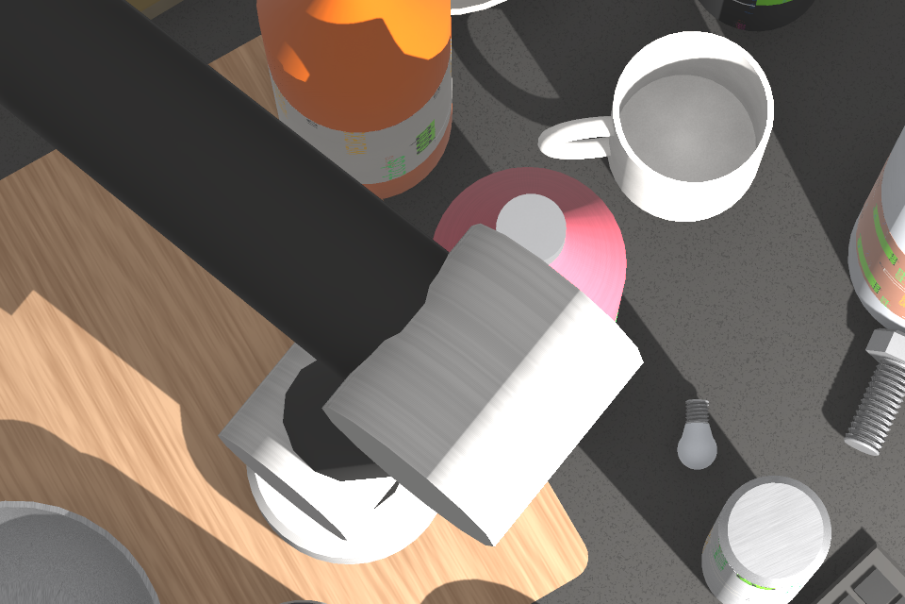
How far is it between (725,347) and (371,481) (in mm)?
266

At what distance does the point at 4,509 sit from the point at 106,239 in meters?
0.158

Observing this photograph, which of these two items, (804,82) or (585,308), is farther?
(804,82)

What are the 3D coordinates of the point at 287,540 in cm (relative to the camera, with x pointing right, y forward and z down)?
(-8.2, 187.2, 11.8)

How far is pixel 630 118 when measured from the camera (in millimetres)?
1931

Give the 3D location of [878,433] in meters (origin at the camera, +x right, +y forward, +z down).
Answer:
(0.213, 1.886, 0.066)

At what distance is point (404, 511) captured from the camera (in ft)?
6.115

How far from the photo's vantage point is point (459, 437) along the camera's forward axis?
4.209 ft

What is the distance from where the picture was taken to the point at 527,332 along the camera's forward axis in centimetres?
128.9

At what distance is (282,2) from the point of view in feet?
5.523

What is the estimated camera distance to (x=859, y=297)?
1.917 meters

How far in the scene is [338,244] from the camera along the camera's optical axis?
1.323 metres

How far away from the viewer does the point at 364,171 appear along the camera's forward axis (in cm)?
185.9

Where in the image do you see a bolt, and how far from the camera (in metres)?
[880, 393], 1.886 metres

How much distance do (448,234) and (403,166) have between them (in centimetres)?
20.0

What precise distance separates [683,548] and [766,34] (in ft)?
0.885

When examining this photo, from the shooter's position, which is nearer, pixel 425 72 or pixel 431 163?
pixel 425 72

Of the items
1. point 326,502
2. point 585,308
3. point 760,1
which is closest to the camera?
point 585,308

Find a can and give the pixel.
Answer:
(766, 542)
